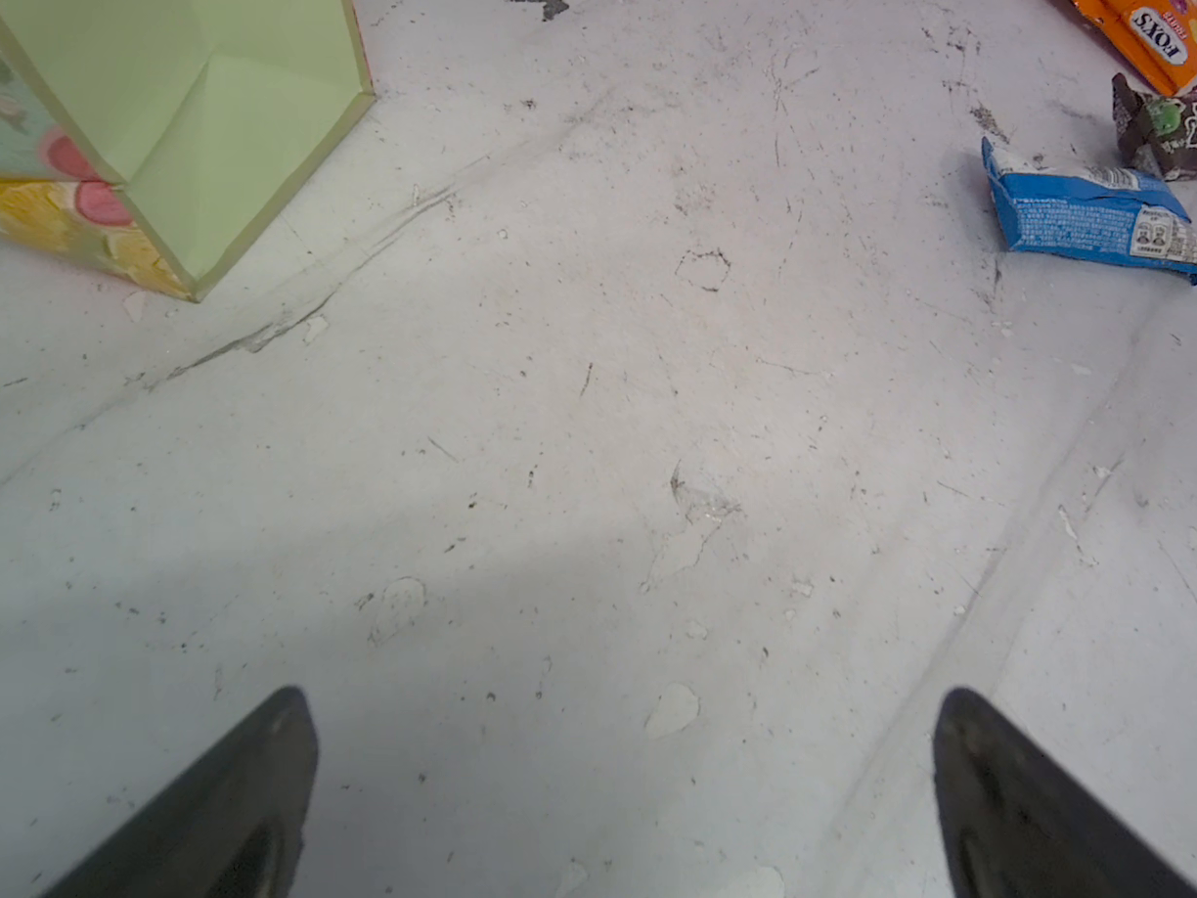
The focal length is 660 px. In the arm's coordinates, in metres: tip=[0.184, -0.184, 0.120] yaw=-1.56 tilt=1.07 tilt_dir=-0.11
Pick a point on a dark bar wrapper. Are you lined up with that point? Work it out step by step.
Dark bar wrapper: at (1179, 135)
Going straight down, the gripper lands at: (540, 778)
Gap right in the image ~ 0.319 m
Gap up in the image ~ 0.274 m
Image right, in the arm's axes = (cos(yaw), sin(yaw)) = (cos(-1.56), sin(-1.56)) = (0.011, -1.000)
Image up, in the arm's axes = (-sin(yaw), cos(yaw)) = (1.000, 0.011)
Move = gap right * image right + gap up * image up = 0.319 * (0.011, -1.000) + 0.274 * (1.000, 0.011) = (0.278, -0.316) m
Target = tip + move = (0.184, -0.184) + (0.278, -0.316) = (0.462, -0.500) m
Distance to move = sqrt(0.278**2 + (-0.316)**2) = 0.421 m
Lined up (within 0.02 m)? 0.421 >= 0.02, so no
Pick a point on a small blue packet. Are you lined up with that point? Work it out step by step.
Small blue packet: at (1088, 212)
Going straight down, the gripper lands at: (540, 778)
Gap right in the image ~ 0.248 m
Gap up in the image ~ 0.218 m
Image right, in the arm's axes = (cos(yaw), sin(yaw)) = (cos(-1.56), sin(-1.56)) = (0.011, -1.000)
Image up, in the arm's axes = (-sin(yaw), cos(yaw)) = (1.000, 0.011)
Move = gap right * image right + gap up * image up = 0.248 * (0.011, -1.000) + 0.218 * (1.000, 0.011) = (0.221, -0.246) m
Target = tip + move = (0.184, -0.184) + (0.221, -0.246) = (0.405, -0.430) m
Distance to move = sqrt(0.221**2 + (-0.246)**2) = 0.331 m
Lined up (within 0.02 m)? 0.331 >= 0.02, so no
